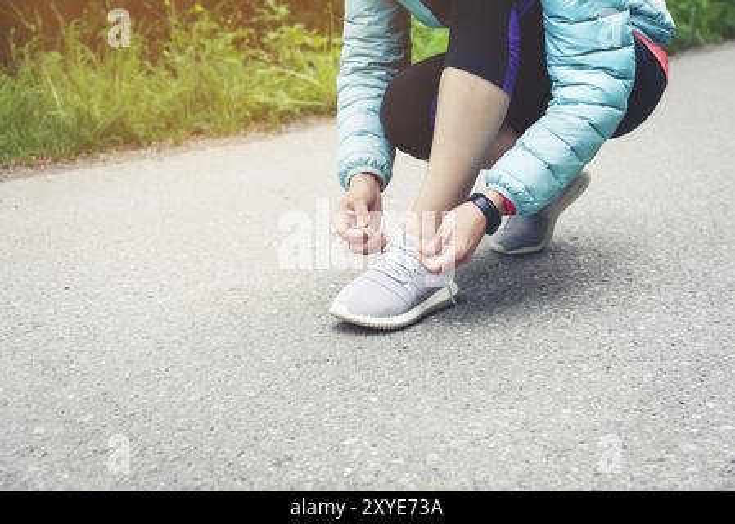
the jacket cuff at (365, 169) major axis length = 0.09 m.
